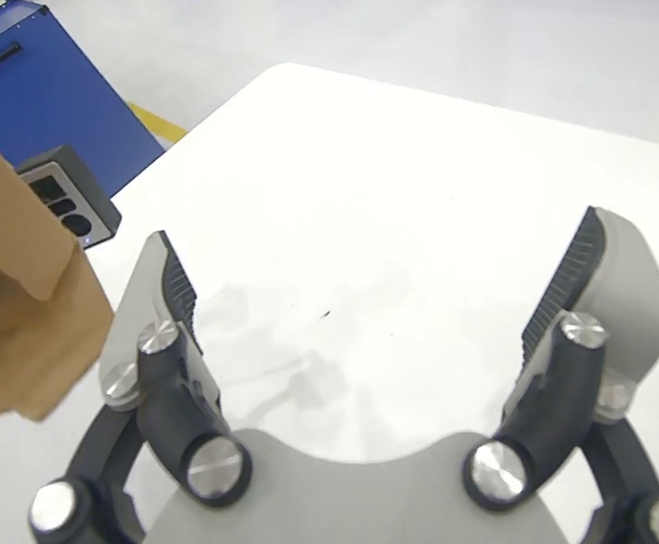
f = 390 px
please estimate depth for the point at (361, 191)
A) 25 cm
B) 51 cm
C) 12 cm
B
When you look at this photo, can you tell me which of the two, the point at (608, 207) or the point at (175, 334), is positioned farther away from the camera that took it?
A) the point at (608, 207)
B) the point at (175, 334)
A
camera distance: the point at (455, 203) less than the point at (406, 38)?
A) Yes
B) No
A
What is the depth value of the point at (616, 256)?
A) 34 cm
B) 7 cm
C) 4 cm
D) 16 cm
B
the depth at the point at (563, 15)?
A) 164 cm
B) 104 cm
A
Between the point at (616, 256) and the point at (406, 38), what's the distance?
A) 159 cm
B) 112 cm
C) 225 cm
D) 318 cm
C
How far apart, point to point, are the point at (455, 203) and the point at (563, 15)?
A) 195 cm
B) 107 cm
A
